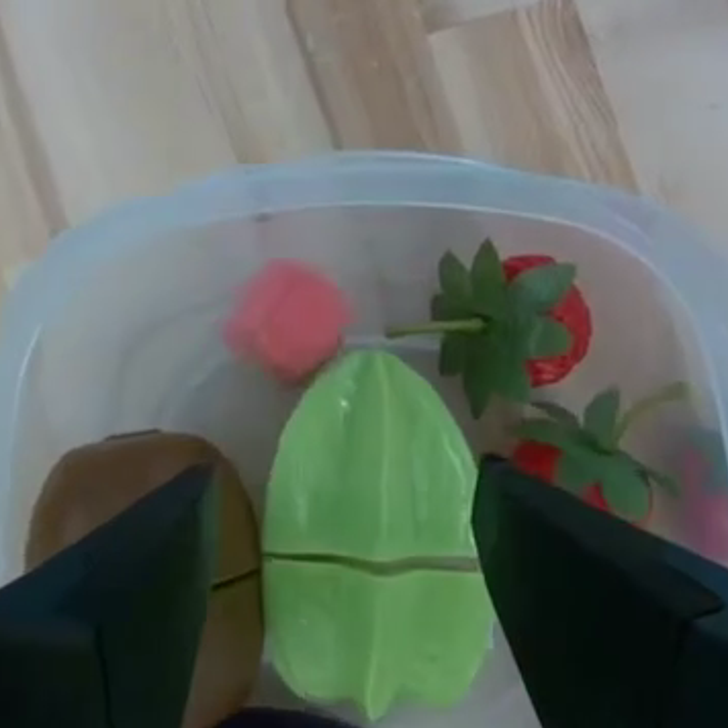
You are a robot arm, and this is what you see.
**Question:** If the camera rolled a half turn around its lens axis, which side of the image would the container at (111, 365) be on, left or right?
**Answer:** right

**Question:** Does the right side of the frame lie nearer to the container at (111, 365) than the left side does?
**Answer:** no

